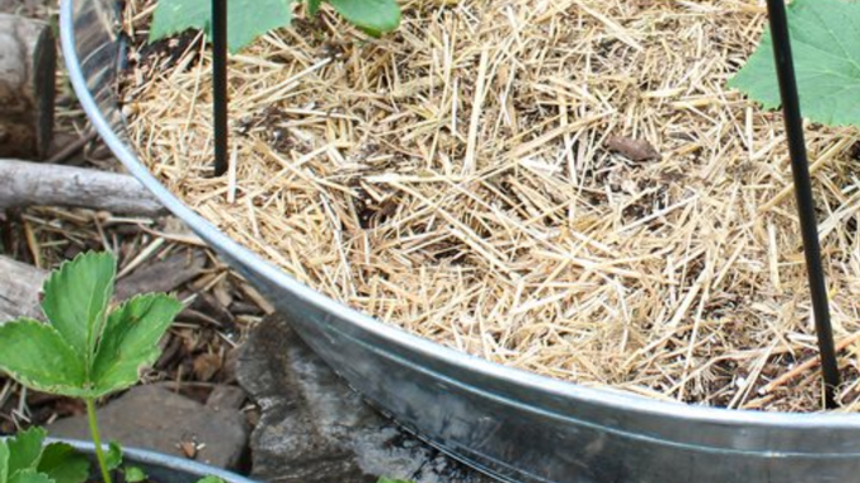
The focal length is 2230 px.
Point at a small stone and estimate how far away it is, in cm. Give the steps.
Location: (165, 427)
Edges: (54, 421), (246, 437)
Size in the image = √((246 − 54)² + (437 − 421)²) = 193 px
Actual size ≈ 11.0 cm
Distance = focal length × actual size ÷ size in the image = 2230 × 11.0 ÷ 193 = 127.1 cm
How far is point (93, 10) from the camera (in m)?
1.145
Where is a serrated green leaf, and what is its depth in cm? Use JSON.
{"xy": [837, 63], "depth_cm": 106.1}
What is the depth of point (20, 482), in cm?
103.9
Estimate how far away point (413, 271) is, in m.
1.076
